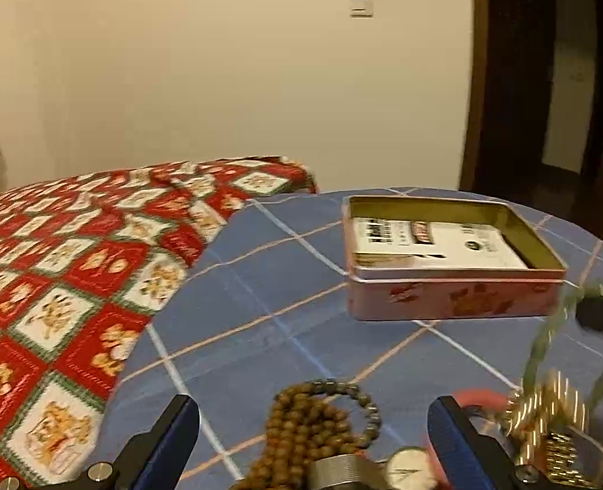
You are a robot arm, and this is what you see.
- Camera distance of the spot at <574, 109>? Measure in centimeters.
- 225.3 centimeters
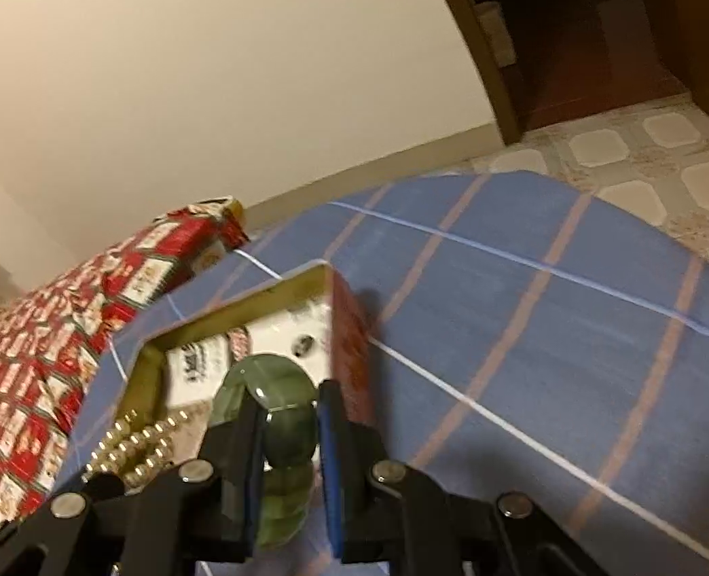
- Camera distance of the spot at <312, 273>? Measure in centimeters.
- 28.7 centimeters
